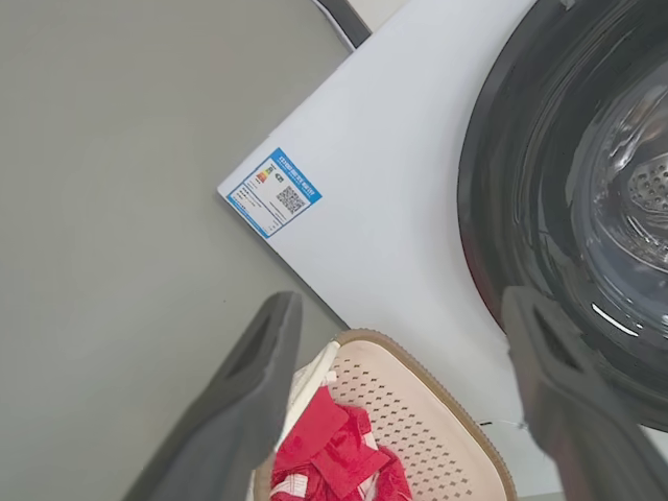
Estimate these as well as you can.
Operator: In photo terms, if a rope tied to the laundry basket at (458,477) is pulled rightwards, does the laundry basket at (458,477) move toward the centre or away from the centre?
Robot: Away from the centre.
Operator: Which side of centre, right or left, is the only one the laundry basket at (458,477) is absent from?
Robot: Left.
